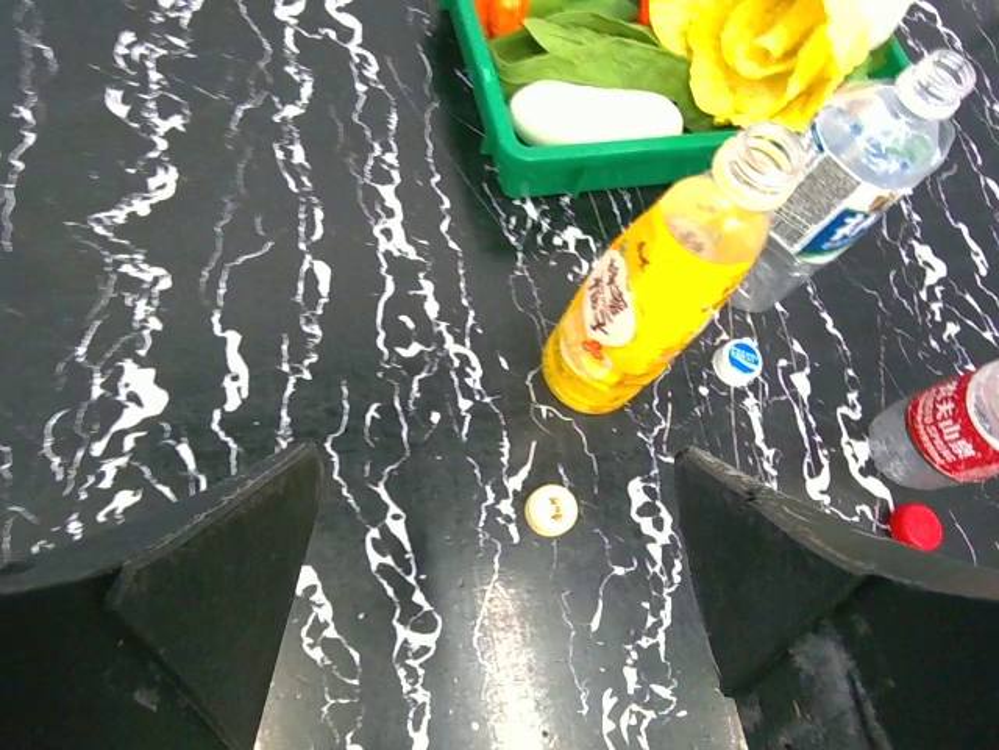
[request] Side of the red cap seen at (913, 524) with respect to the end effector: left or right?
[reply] right
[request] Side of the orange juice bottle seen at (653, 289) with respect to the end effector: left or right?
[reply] right
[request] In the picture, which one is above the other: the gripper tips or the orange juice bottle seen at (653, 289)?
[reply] the orange juice bottle seen at (653, 289)
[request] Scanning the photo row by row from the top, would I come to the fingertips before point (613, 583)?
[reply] yes
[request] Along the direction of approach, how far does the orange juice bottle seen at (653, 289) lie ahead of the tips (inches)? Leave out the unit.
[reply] 5
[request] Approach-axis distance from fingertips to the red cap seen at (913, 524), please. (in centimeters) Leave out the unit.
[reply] 11
